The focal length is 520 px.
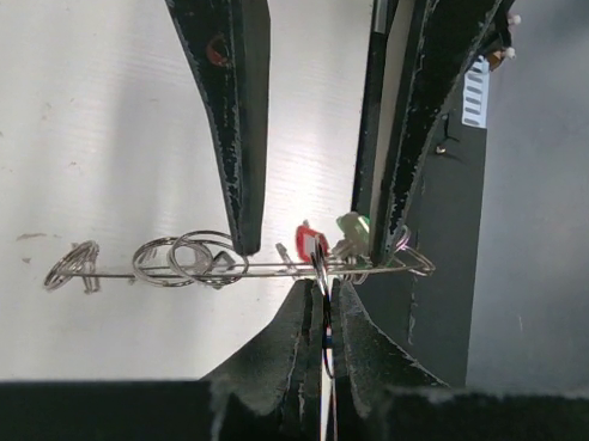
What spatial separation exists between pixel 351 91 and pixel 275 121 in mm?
75

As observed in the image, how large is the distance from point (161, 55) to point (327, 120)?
0.139 m

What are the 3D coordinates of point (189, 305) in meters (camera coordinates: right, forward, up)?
(-0.077, 0.393, -0.063)

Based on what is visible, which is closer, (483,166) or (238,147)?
(238,147)

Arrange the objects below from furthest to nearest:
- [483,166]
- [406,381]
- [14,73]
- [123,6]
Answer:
[483,166] > [123,6] > [14,73] > [406,381]

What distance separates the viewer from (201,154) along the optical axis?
403mm

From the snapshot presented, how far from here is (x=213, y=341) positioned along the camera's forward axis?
15.64 inches

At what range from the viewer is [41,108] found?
0.370 meters

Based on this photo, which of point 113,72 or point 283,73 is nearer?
point 113,72

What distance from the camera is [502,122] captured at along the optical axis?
50.1 centimetres

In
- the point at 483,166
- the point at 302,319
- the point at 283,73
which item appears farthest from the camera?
the point at 483,166

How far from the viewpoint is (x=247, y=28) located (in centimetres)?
11.0

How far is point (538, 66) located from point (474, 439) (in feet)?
1.881

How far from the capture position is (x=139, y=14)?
39.5 cm

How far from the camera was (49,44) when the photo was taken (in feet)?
1.227

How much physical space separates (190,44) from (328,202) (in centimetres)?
33.2

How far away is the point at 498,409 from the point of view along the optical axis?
0.104 feet

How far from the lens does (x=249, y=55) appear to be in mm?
113

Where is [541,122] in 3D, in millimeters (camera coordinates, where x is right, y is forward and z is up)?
(255, 519, 101)

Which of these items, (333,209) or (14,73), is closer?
(14,73)

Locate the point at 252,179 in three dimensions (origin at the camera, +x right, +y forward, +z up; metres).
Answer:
(-0.010, 0.126, 0.010)

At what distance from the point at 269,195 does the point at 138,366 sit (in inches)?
6.30

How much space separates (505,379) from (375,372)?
467mm
